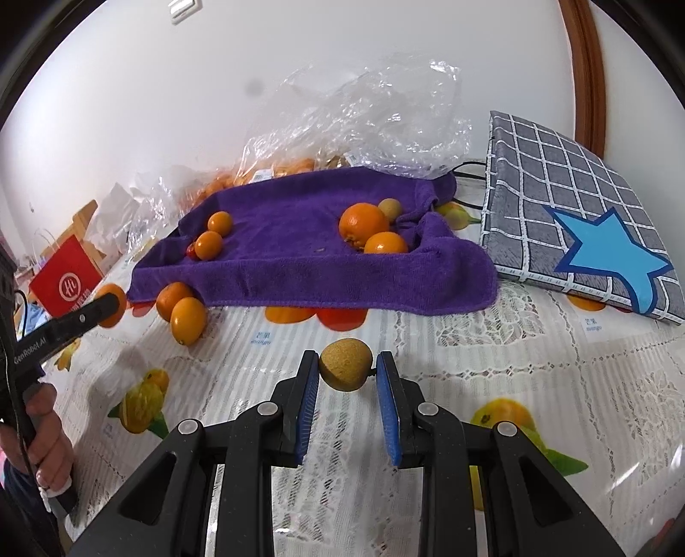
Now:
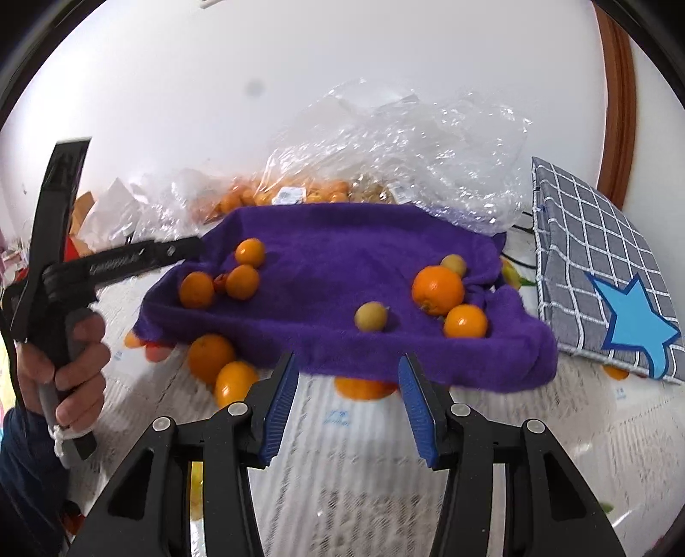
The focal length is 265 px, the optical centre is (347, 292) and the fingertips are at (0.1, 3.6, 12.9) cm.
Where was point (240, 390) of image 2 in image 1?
[187, 318]
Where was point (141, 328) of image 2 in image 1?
[131, 294]
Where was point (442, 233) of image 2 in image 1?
[389, 187]
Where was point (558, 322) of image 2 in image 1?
[496, 244]
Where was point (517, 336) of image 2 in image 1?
[429, 248]
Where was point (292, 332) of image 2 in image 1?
[226, 267]
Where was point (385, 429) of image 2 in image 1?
[299, 345]
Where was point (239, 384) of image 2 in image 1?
[187, 313]
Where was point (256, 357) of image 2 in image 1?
[206, 295]
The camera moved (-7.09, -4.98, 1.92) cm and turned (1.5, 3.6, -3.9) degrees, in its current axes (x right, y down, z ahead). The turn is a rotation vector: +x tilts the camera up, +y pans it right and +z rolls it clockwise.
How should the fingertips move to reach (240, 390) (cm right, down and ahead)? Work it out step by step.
Same point in image 1: (187, 318)
Lens distortion: too large to triangulate
Depth ≈ 15.5 cm
Right of the camera ≈ -7.1 cm
Down from the camera ≈ 6.4 cm
Offset = (right, down, depth) - fingertips = (-7.1, 6.4, 15.5) - (0.1, 3.6, 12.9) = (-7.2, 2.8, 2.6) cm
If I closed now, would that point be between the fingertips? no
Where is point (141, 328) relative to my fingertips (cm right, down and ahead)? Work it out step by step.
Same point in image 1: (131, 294)
Lens distortion: too large to triangulate
Depth ≈ 21.9 cm
Right of the camera ≈ -22.3 cm
Down from the camera ≈ 3.9 cm
Offset = (right, down, depth) - fingertips = (-22.3, 3.9, 21.9) - (0.1, 3.6, 12.9) = (-22.4, 0.3, 9.0) cm
If I closed now, would that point be between the fingertips? no
